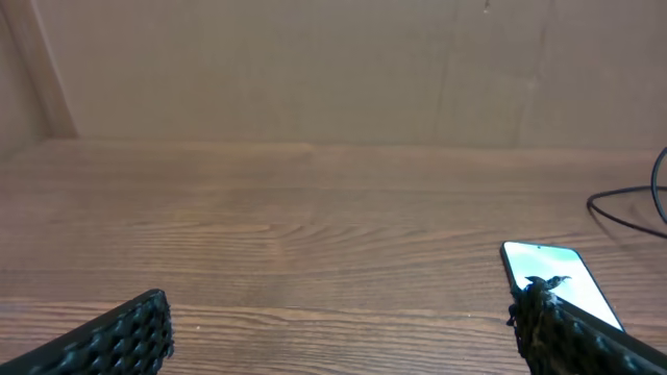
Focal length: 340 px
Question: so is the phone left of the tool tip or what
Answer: No

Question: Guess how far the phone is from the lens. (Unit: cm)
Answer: It's 34.3 centimetres away.

